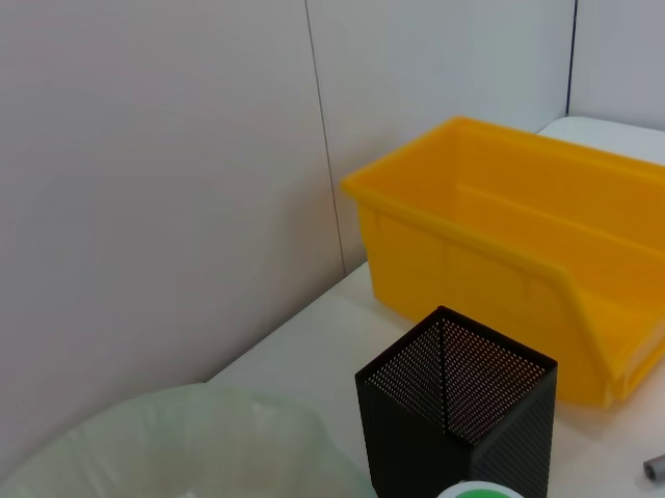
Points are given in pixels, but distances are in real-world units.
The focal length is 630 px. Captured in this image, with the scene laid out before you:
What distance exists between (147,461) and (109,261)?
0.413 feet

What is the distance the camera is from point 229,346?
1.667 feet

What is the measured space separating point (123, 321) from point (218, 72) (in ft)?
0.59

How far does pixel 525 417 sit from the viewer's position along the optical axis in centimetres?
29.6

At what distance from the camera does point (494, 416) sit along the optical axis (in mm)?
357

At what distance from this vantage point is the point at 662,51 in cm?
67.7

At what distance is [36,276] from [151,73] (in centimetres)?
13.9

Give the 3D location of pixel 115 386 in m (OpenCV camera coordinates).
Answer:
(-0.146, 0.094, 0.442)

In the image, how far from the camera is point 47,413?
1.345ft

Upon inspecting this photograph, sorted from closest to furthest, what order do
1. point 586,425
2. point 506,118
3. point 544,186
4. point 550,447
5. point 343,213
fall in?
point 550,447 < point 586,425 < point 544,186 < point 343,213 < point 506,118

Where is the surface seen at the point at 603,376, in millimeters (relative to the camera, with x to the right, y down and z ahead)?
(156, 70, 360)

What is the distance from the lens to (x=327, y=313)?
0.52m

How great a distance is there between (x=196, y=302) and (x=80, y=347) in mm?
88

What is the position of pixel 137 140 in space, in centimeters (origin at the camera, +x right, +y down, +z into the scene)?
(-11.6, -6.9, 39.3)

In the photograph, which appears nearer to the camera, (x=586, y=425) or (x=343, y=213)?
(x=586, y=425)

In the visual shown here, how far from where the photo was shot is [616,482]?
36.7 centimetres

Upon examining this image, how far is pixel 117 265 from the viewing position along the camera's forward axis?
1.350 ft

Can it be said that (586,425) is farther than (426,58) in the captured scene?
No

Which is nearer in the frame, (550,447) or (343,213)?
(550,447)

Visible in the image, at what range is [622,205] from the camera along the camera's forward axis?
17.38 inches

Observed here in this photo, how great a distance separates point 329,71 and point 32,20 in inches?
8.77

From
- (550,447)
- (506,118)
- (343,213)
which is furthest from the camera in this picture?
(506,118)

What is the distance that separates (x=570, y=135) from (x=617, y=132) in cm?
4.9
